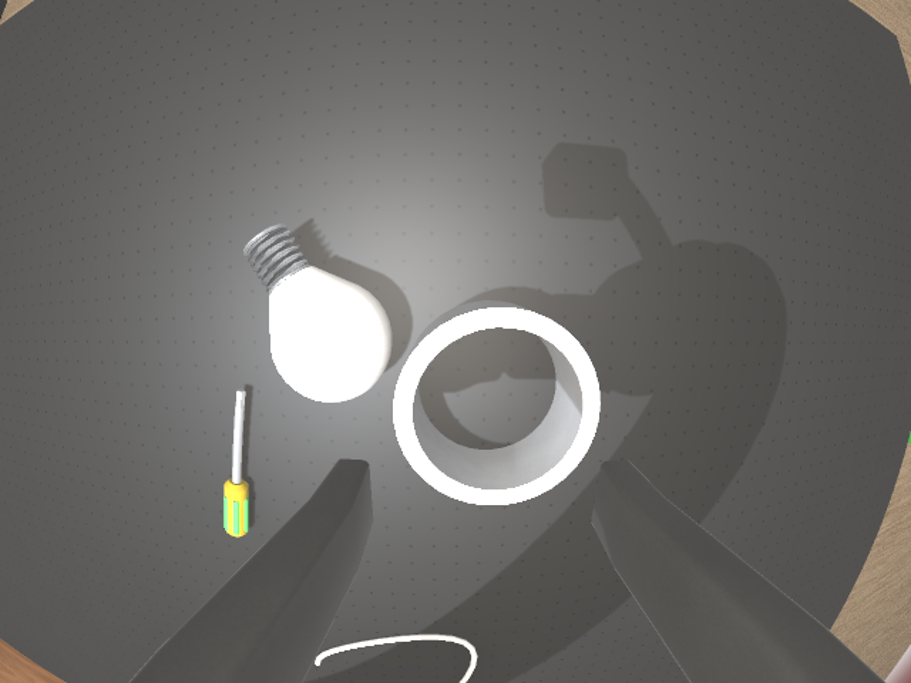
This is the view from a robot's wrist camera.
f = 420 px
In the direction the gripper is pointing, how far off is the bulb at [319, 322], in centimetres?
5.7 centimetres
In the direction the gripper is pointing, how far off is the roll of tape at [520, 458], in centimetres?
9.2 centimetres
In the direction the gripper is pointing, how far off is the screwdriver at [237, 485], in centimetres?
9.4 centimetres
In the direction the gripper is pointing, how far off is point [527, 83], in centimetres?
11.9 centimetres
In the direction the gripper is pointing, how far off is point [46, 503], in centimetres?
9.9 centimetres
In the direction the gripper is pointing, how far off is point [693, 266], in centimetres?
11.9 centimetres
